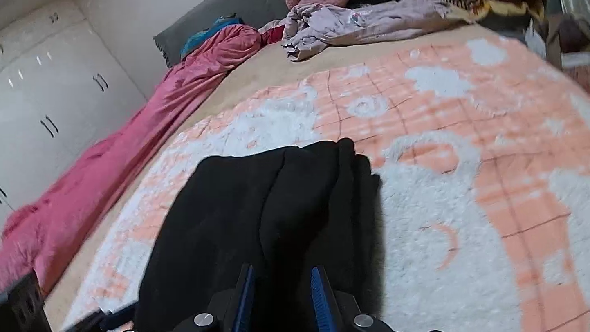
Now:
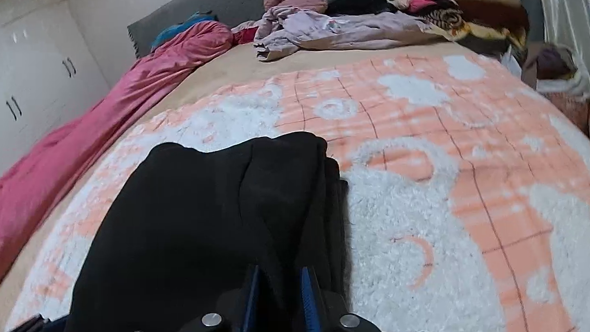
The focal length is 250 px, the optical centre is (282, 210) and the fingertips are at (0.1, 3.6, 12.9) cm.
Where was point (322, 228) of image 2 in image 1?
[349, 222]
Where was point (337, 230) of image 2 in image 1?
[368, 222]
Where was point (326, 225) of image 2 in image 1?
[355, 218]
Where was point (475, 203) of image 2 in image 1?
[496, 191]
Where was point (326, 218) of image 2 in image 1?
[355, 212]
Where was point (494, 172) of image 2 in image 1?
[515, 160]
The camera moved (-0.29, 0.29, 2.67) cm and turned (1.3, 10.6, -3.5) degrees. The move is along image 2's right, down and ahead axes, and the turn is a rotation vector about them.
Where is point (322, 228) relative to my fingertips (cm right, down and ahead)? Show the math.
Same point in image 1: (349, 222)
Lens distortion: too large to triangulate
Estimated depth ≈ 14.2 cm
Right of the camera = (x − centre x) × depth / focal length = (322 − 282) × 14.2 / 250 = 2.3 cm
Down from the camera = (y − centre y) × depth / focal length = (228 − 210) × 14.2 / 250 = 1.0 cm
Offset = (right, down, depth) − fingertips = (2.3, 1.0, 14.2) − (0.1, 3.6, 12.9) = (2.2, -2.6, 1.3) cm
Would the fingertips close on that exact spot? no
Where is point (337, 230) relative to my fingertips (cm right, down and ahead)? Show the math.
Same point in image 1: (368, 222)
Lens distortion: too large to triangulate
Estimated depth ≈ 15.9 cm
Right of the camera = (x − centre x) × depth / focal length = (337 − 282) × 15.9 / 250 = 3.5 cm
Down from the camera = (y − centre y) × depth / focal length = (230 − 210) × 15.9 / 250 = 1.3 cm
Offset = (right, down, depth) − fingertips = (3.5, 1.3, 15.9) − (0.1, 3.6, 12.9) = (3.4, -2.3, 3.0) cm
Would the fingertips close on that exact spot? no
